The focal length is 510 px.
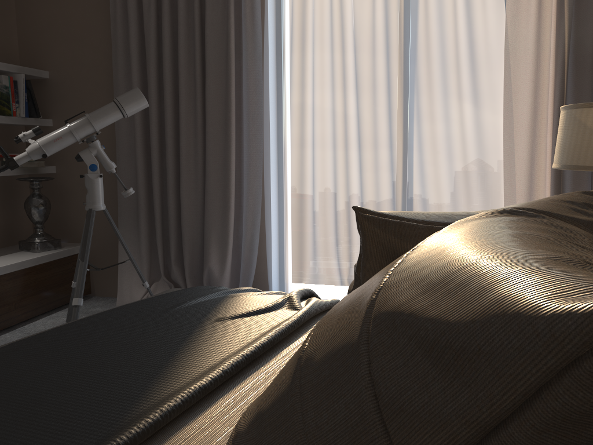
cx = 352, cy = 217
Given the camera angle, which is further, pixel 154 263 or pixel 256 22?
pixel 154 263

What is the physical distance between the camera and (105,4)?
3388 millimetres

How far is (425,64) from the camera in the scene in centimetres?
299

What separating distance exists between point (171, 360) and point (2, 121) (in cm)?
291

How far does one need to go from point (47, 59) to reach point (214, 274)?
1.94 meters

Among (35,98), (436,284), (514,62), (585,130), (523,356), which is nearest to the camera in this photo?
(523,356)

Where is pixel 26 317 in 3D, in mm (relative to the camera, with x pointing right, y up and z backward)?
(-2006, -617, -3132)

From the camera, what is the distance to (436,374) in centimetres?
35

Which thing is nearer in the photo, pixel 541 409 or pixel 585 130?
pixel 541 409

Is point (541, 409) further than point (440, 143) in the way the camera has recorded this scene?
No

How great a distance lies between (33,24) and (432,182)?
293cm

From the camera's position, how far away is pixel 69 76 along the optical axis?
11.5 ft

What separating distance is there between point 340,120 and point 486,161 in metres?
0.91

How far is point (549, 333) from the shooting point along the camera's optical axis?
27 cm

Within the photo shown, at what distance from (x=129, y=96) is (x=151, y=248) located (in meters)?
1.08

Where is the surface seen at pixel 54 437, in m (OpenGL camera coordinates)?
(-0.46, -0.34, -0.78)

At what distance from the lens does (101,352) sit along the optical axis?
1.12 metres

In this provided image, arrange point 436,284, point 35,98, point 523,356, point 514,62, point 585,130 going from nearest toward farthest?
1. point 523,356
2. point 436,284
3. point 585,130
4. point 514,62
5. point 35,98

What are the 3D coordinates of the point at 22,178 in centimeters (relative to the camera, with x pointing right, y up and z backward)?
(-215, 25, -332)

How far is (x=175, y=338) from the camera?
1.20 m

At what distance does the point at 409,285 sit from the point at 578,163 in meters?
1.51

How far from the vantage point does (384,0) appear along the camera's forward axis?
119 inches

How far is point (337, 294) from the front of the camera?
3322mm
